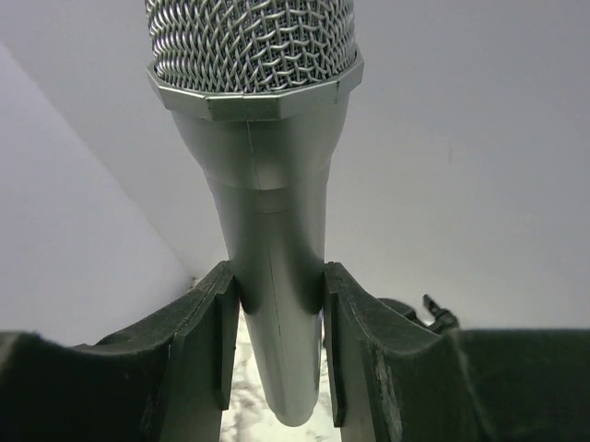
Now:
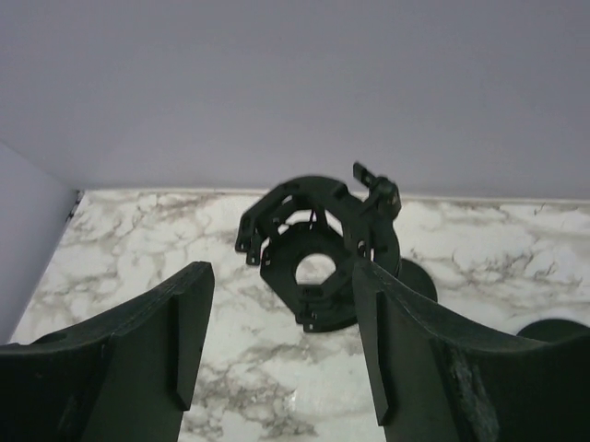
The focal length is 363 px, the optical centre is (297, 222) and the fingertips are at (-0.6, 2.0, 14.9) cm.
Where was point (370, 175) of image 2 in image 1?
[437, 307]
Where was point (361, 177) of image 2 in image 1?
[429, 307]
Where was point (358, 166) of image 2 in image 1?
[427, 298]
